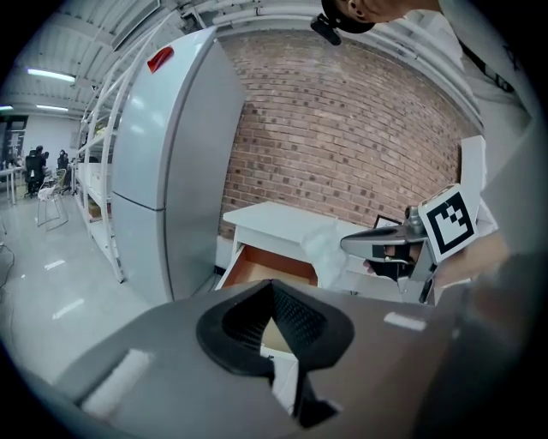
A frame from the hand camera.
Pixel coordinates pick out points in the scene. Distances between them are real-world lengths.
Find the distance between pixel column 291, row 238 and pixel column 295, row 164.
70 centimeters.

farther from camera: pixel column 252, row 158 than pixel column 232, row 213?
Yes.

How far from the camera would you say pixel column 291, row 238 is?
32 centimeters.

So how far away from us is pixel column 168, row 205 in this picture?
45 centimeters.

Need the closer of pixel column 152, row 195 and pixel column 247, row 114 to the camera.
Pixel column 152, row 195.

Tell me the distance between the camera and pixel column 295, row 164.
85 centimeters.

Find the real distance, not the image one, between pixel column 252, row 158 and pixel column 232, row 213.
66 centimeters.

